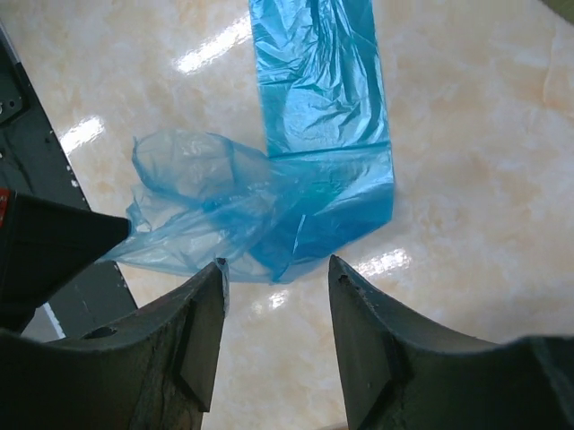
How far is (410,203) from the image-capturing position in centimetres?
31.8

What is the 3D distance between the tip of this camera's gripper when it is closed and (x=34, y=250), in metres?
0.15

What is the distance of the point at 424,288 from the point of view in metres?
0.33

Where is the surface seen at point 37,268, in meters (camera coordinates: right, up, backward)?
(-0.146, -0.030, -0.204)

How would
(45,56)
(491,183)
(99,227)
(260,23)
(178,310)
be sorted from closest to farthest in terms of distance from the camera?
(178,310), (99,227), (491,183), (260,23), (45,56)

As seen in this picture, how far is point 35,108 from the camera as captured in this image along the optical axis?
39.5 centimetres

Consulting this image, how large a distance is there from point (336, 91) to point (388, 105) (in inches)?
1.86

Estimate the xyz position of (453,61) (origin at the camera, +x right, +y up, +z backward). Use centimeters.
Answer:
(13.8, 13.0, -28.9)

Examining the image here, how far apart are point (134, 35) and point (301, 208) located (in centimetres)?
24.3

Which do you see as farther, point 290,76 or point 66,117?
point 66,117

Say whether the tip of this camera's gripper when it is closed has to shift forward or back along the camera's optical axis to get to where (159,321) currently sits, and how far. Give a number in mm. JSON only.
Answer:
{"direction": "back", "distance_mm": 68}

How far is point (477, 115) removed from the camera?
0.957 feet

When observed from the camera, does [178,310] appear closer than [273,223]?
Yes

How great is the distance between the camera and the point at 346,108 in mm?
315

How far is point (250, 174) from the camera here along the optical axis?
33.6 centimetres

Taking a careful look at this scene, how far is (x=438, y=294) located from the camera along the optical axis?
32.7 cm

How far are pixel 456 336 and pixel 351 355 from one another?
0.04m

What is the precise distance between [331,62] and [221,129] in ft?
0.40

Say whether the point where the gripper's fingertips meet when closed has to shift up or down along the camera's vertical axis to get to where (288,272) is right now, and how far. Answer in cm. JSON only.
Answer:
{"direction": "down", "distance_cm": 3.5}

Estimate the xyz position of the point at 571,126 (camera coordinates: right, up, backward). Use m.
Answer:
(0.227, 0.073, -0.277)

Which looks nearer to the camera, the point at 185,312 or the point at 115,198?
the point at 185,312

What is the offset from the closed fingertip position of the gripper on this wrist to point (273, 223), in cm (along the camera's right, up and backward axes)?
(-0.8, 1.5, -18.4)

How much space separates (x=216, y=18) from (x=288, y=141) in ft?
0.44

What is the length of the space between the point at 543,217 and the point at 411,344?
302mm

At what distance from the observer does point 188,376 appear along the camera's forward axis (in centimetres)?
8.5

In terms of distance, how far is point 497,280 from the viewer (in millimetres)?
312

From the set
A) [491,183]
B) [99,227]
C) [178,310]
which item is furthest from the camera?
[491,183]
